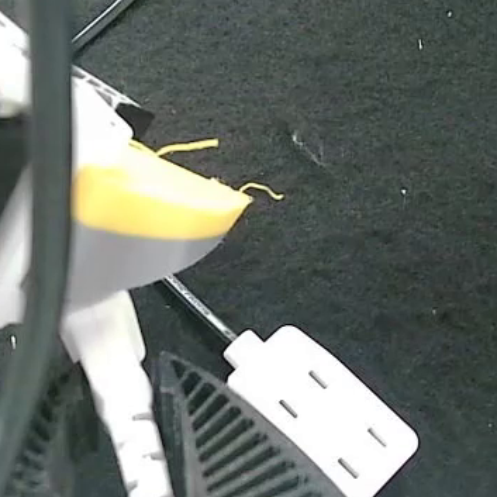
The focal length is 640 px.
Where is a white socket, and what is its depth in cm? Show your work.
Position in the image: (332, 411)
Edge pixels: (242, 332), (392, 475)
Size in the image = √((392 − 242)² + (475 − 332)²) = 207 px
Actual size ≈ 5.6 cm
Depth = focal length × actual size / size in the image = 640 × 5.6 / 207 = 17.3 cm
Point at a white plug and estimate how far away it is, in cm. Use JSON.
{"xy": [131, 441], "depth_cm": 11.7}
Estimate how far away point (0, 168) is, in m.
0.093
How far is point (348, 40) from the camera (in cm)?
24.6
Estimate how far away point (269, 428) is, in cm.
10.2
